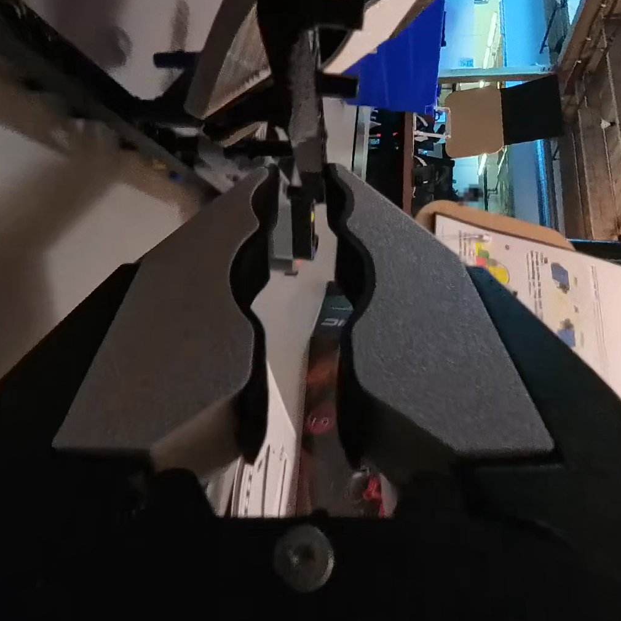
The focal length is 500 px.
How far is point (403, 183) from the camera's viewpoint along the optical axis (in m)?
2.070

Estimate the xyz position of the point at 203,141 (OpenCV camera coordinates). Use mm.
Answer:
(-31, -50, 137)

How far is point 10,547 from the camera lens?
0.195 feet

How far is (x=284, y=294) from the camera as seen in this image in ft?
1.134

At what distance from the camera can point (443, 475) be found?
0.066 m

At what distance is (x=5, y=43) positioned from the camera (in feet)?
0.270

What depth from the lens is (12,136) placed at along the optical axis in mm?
101

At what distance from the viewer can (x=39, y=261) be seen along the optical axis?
0.380 ft

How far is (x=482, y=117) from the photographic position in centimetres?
201.9

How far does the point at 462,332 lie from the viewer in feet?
0.271
